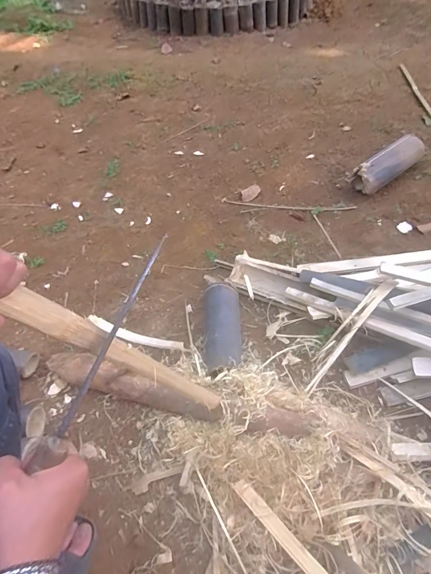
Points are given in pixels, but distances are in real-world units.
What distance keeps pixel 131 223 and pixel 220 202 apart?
1.013 ft

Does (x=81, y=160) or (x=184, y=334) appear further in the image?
(x=81, y=160)

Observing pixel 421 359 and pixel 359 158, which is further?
pixel 359 158

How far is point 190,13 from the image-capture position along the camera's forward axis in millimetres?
2249

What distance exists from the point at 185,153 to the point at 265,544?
4.309 ft

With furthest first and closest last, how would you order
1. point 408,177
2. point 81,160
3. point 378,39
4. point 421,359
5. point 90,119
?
point 378,39 → point 90,119 → point 81,160 → point 408,177 → point 421,359

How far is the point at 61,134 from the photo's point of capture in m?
1.552

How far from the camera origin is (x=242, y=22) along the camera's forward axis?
7.334 feet

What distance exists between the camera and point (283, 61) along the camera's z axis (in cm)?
201.3

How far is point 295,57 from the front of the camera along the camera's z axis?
206.7 cm

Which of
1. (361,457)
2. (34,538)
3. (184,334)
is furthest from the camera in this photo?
(184,334)

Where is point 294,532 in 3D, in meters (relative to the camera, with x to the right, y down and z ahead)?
(0.130, 0.403, 0.591)

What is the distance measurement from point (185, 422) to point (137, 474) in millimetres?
124

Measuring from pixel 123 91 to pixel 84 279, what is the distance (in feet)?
3.873

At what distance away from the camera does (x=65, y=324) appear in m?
0.362

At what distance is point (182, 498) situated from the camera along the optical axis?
0.660 m

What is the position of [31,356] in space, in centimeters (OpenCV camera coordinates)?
(-40.5, 15.3, 82.0)

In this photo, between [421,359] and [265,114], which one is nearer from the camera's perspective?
[421,359]

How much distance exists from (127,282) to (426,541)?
2.777 feet

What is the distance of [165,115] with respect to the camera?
1.631m

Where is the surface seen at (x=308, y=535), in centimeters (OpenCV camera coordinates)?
(15.2, 40.2, 58.1)

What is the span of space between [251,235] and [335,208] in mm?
327

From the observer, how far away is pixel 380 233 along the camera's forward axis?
1.116m
